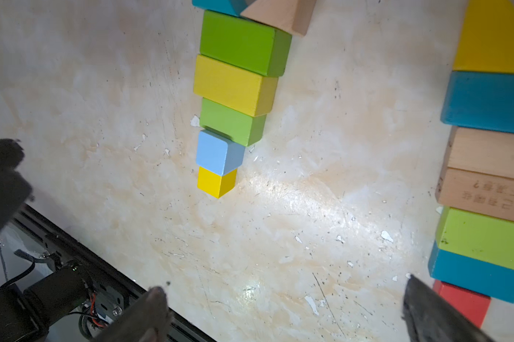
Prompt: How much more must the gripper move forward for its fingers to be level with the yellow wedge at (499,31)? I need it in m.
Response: 0.073 m or so.

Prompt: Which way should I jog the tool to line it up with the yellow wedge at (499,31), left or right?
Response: Looks like right.

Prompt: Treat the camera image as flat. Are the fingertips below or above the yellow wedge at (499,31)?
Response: The fingertips appear below the yellow wedge at (499,31) in the camera image.

